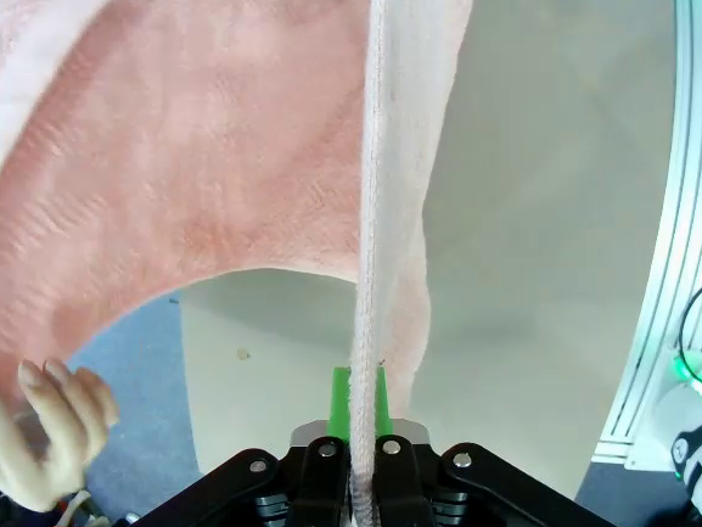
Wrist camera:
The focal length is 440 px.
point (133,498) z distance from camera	212 centimeters
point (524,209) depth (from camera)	45 centimeters
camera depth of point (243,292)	56 centimeters
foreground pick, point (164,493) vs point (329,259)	point (329,259)
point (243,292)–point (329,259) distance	13 centimeters
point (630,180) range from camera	41 centimeters
